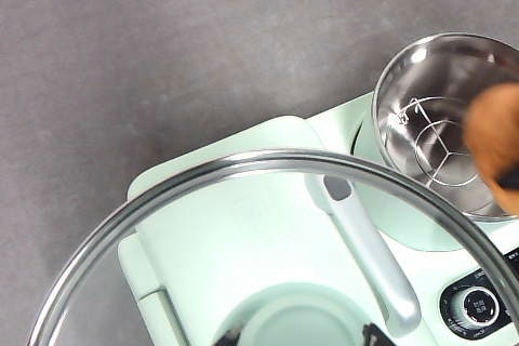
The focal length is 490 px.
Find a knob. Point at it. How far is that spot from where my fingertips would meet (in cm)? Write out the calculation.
Where the fingertips would meet: at (306, 343), depth: about 12.3 cm
Knob: at (475, 308), depth: about 39.5 cm
Forward = object depth - fingertip depth = 39.5 - 12.3 = 27.2 cm
Right of the fingertips: about 13.8 cm
Down from the fingertips: about 3.7 cm
Distance = sqrt(forward^2 + right^2 + down^2) = sqrt(27.2^2 + 13.8^2 + 3.7^2) = 30.7 cm
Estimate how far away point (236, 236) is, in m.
0.38
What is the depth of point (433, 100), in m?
0.42
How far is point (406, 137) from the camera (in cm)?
41.1
